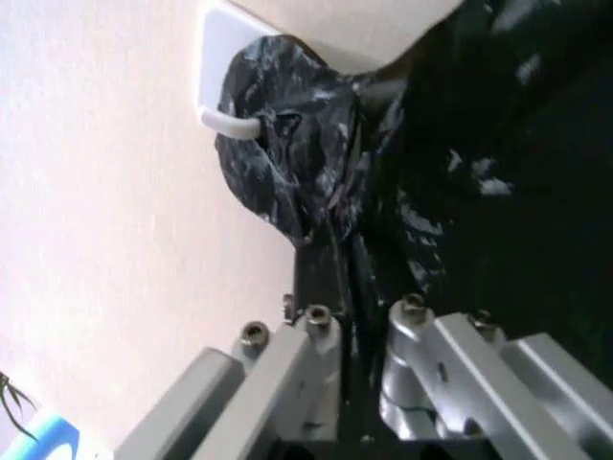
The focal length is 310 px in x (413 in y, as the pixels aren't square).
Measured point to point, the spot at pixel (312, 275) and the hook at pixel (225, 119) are 6 cm apart.
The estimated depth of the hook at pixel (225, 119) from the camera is 12 cm.
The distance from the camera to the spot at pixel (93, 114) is 21 cm.
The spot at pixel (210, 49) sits 17 cm from the camera.
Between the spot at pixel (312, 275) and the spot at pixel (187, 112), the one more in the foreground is the spot at pixel (312, 275).
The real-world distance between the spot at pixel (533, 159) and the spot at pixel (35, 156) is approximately 34 cm.
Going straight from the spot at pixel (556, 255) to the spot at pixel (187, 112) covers 19 cm.
